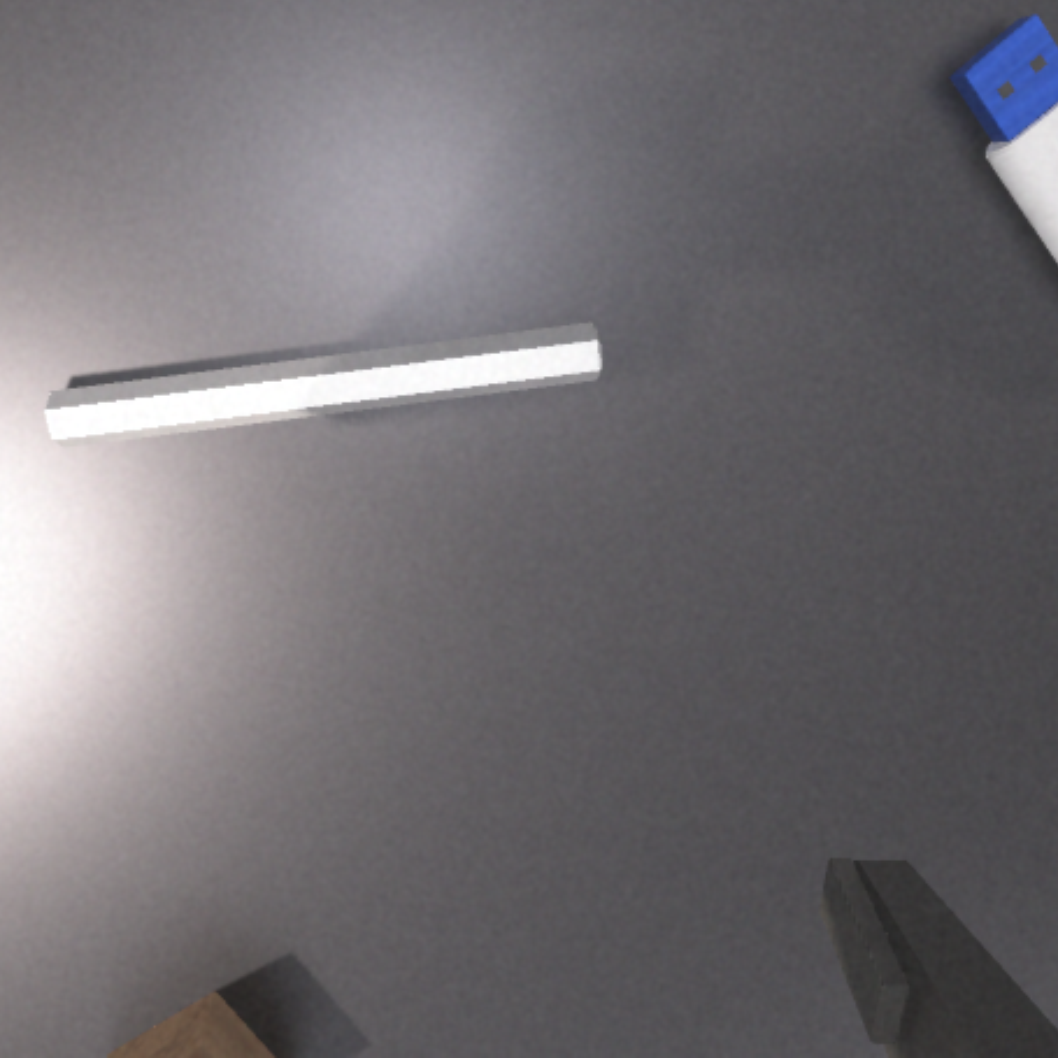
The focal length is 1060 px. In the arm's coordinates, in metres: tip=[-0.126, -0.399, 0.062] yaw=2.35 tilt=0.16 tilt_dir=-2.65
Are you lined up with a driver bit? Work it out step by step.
Driver bit: at (324, 384)
Spot straight below the gripper: (372, 580)
Gap right in the image ≈ -0.006 m
Gap up in the image ≈ 0.034 m
Image right, in the arm's axes = (cos(yaw), sin(yaw)) = (cos(2.35), sin(2.35)) = (-0.703, 0.711)
Image up, in the arm's axes = (-sin(yaw), cos(yaw)) = (-0.711, -0.703)
Move = gap right × image right + gap up × image up = -0.006 × (-0.703, 0.711) + 0.034 × (-0.711, -0.703) = (-0.020, -0.028) m
Target = tip + move = (-0.126, -0.399) + (-0.020, -0.028) = (-0.146, -0.427) m
Length of the move = √((-0.020)² + (-0.028)²) = 0.034 m
Lined up (within 0.02 m)? 0.034 ≥ 0.02, so no
